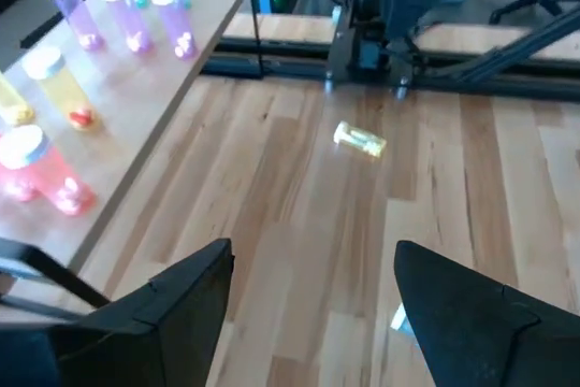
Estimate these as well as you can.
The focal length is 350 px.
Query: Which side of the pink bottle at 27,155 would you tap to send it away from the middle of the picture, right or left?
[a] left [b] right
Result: [b]
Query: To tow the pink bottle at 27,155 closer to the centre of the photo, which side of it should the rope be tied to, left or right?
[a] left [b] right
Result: [b]
